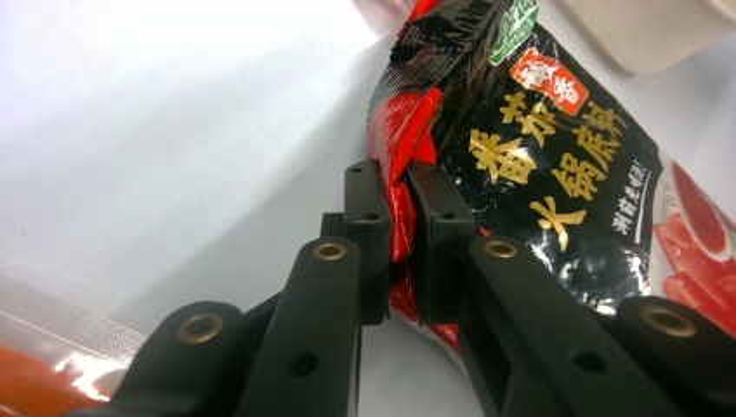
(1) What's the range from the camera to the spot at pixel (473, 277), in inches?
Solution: ~2.8 in.
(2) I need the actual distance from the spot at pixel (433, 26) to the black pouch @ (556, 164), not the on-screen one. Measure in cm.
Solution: ~6.1 cm.
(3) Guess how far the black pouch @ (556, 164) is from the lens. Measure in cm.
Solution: ~11.9 cm.
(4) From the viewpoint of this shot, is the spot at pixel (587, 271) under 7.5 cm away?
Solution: Nope.
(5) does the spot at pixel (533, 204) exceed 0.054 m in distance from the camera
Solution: Yep.
